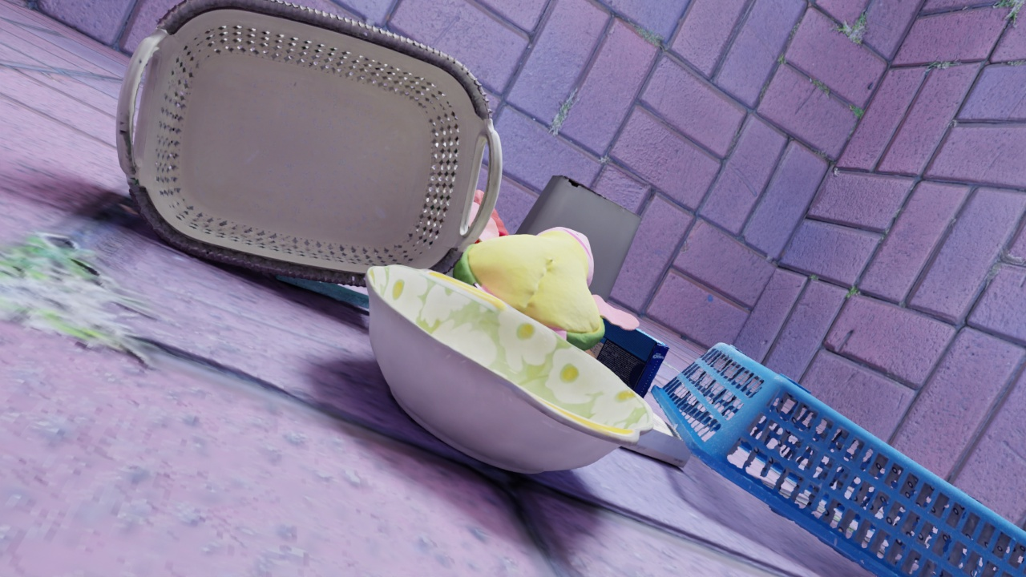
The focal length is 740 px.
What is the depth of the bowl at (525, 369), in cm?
44.0
